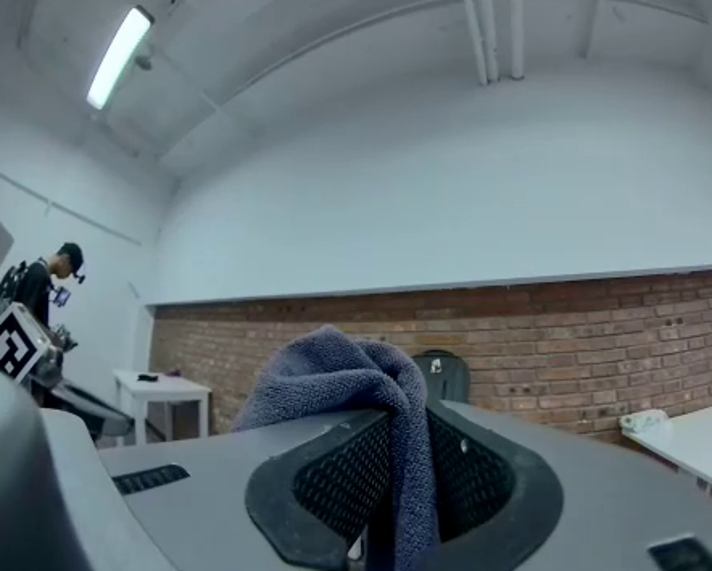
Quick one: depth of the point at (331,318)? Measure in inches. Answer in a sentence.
The range from the camera to the point at (331,318) is 54.6 inches.
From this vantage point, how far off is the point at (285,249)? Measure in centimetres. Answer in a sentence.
The estimated depth of the point at (285,249) from the camera is 151.4 centimetres.
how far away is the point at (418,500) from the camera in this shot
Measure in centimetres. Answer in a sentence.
Along the camera's viewing axis, the point at (418,500) is 7.8 centimetres out.
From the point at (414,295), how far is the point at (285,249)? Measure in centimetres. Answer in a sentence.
In the real scene, the point at (414,295) and the point at (285,249) are separated by 84.4 centimetres, point to point.
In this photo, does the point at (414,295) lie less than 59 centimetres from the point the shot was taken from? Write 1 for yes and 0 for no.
0
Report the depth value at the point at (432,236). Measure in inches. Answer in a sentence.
From where the picture was taken, the point at (432,236) is about 41.8 inches away.
